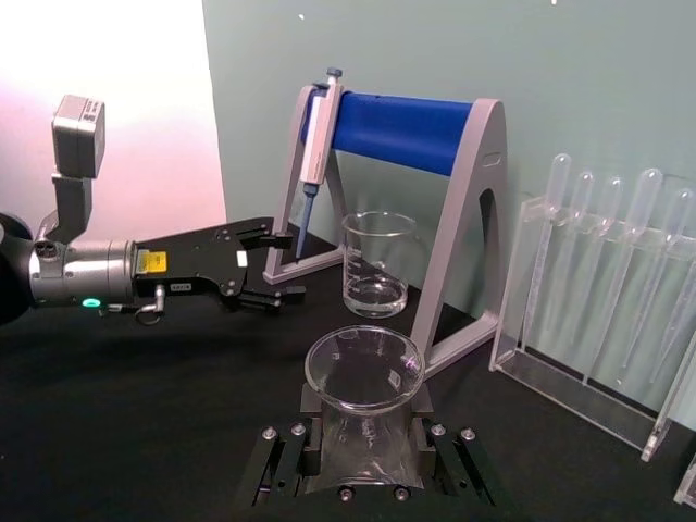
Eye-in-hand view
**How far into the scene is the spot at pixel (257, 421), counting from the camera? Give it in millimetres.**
385

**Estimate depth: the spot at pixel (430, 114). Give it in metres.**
0.418

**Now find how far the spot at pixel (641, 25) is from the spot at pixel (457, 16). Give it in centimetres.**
18.7

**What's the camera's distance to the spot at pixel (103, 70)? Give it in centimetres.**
86.7

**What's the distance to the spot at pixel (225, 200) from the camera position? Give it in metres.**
1.111

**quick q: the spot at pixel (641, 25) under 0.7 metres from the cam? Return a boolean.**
true

